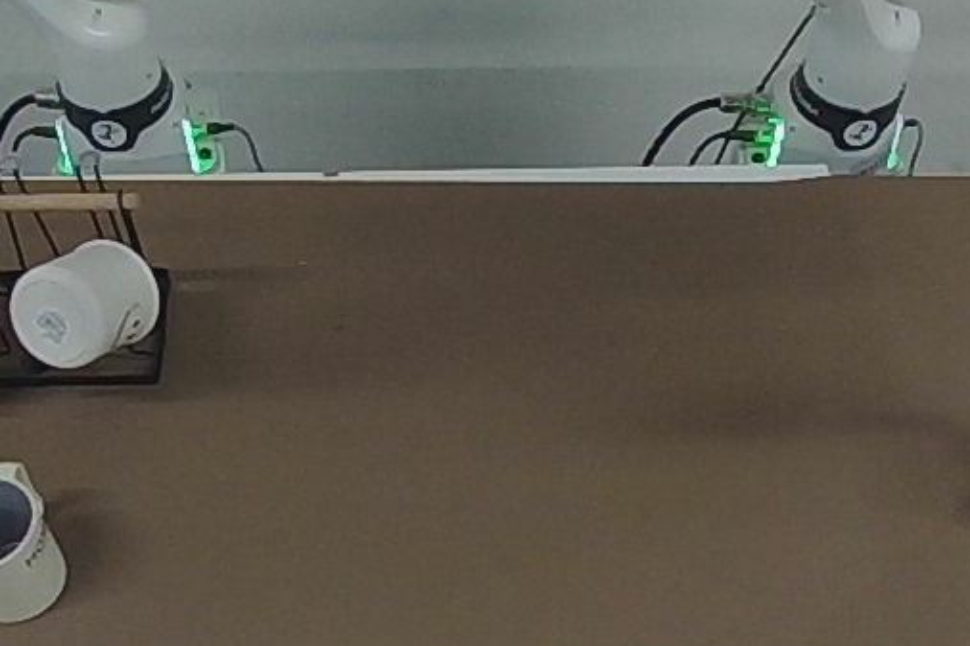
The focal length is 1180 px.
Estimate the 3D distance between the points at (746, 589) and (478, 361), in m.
0.325
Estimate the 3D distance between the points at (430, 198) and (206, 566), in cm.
47.2
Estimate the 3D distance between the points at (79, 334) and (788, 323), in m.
0.652
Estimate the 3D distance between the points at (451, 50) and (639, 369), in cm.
94.9
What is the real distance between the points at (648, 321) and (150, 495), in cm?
49.1
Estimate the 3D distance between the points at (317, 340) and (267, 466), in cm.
14.6
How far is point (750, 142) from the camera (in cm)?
144.2
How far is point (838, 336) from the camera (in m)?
1.134
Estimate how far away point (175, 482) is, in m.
1.024
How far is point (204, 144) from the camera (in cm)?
139.0
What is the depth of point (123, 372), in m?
1.092
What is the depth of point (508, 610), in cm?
95.9
